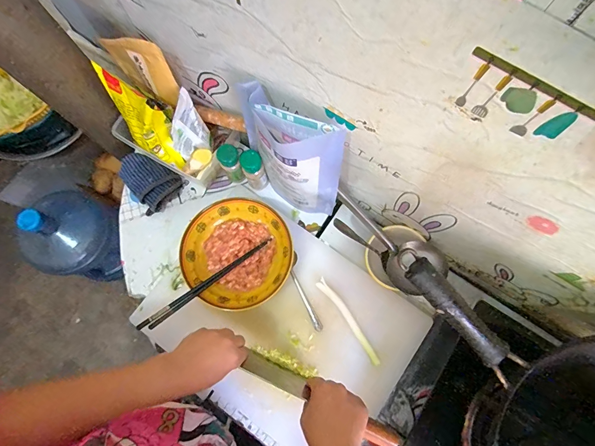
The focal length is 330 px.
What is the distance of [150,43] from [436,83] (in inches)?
17.40

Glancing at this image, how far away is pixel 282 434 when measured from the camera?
0.555m

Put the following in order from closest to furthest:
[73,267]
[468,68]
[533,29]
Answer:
[533,29]
[468,68]
[73,267]

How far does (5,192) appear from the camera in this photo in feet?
3.140

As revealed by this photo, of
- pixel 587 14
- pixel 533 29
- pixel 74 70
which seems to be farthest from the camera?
pixel 74 70

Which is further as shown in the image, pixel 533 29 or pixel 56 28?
pixel 56 28

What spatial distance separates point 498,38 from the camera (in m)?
0.222

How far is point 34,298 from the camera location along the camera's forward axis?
1230 millimetres

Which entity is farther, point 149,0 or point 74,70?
point 74,70

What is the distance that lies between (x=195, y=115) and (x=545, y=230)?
1.749 feet

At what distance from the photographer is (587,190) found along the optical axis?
286mm

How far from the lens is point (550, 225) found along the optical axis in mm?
351

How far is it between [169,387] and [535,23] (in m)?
0.464

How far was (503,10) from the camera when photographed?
206 mm

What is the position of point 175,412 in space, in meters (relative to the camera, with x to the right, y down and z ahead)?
(-0.169, 0.263, 0.463)

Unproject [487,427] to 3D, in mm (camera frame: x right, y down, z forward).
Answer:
(272, 293, 477)

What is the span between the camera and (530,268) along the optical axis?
0.462 metres

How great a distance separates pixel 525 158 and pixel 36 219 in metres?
1.064

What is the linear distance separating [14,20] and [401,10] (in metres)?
0.485

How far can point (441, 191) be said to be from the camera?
16.77 inches

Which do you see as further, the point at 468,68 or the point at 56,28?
the point at 56,28

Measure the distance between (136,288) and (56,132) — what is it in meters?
0.565

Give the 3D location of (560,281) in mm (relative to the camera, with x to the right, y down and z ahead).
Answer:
(349, 78, 444)
